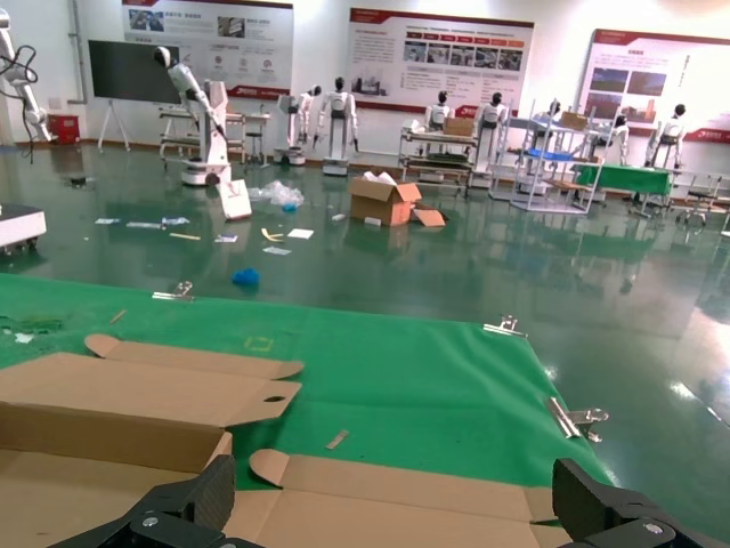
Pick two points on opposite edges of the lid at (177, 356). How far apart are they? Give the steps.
Actual span ≈ 29.3 cm
Endpoints: (86, 344), (295, 373)
Span in the image = √((295 − 86)² + (373 − 344)²) = 211 px
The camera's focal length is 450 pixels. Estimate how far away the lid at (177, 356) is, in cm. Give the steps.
Distance = focal length × actual span / span in the image = 450 × 29.3 / 211 = 62.5 cm
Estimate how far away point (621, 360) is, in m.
2.364
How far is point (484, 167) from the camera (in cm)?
652.2
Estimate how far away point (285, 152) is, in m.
6.990
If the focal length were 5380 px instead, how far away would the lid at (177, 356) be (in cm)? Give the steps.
Distance = focal length × actual span / span in the image = 5380 × 29.3 / 211 = 747.1 cm
